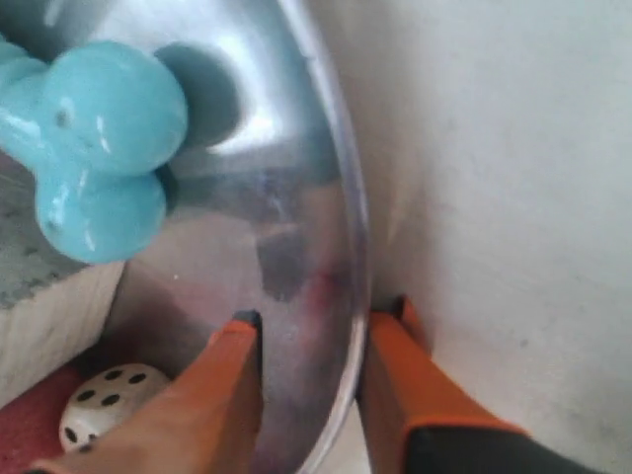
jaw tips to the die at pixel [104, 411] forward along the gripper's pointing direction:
0.8 cm
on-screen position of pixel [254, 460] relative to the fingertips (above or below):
Below
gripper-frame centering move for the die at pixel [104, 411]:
Left: 5.8 cm and down: 2.6 cm
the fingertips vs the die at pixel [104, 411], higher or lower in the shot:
Higher
